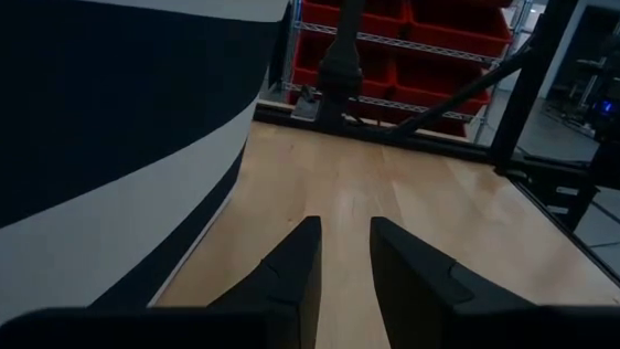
- 3D distance between the spot at pixel 294,272 and the spot at pixel 4,179 (millimetres): 87
- the spot at pixel 415,335 camera depth (millimetres): 72
- the spot at pixel 4,179 distance from viewpoint (millimetres): 98
